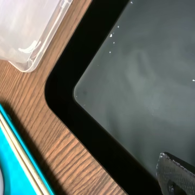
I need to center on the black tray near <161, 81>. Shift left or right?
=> right
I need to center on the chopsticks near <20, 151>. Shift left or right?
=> left
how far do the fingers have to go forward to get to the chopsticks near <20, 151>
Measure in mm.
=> 131
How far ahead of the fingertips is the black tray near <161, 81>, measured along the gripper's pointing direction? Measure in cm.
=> 8.5
